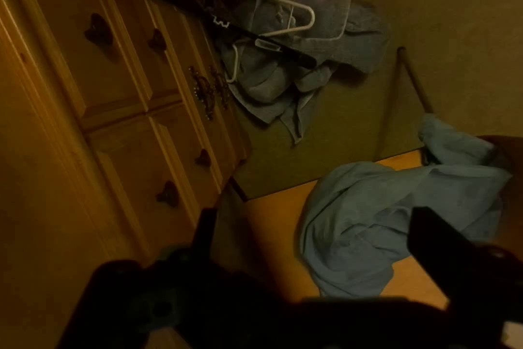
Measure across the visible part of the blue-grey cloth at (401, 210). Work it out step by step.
Real size ~ 34.1 cm
Edge pixels: (306, 266), (493, 158)
Size in pixels = sqrt((493 - 306)**2 + (266 - 158)**2) = 216 px
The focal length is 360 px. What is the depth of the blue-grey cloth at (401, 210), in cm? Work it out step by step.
Distance = focal length * real size / size in pixels = 360 * 34.1 / 216 = 56.8 cm
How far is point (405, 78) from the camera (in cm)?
93.4
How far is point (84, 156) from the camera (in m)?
0.29
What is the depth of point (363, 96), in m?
0.96
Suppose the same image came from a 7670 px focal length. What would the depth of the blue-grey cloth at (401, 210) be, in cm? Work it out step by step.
Distance = focal length * real size / size in pixels = 7670 * 34.1 / 216 = 1210.9 cm
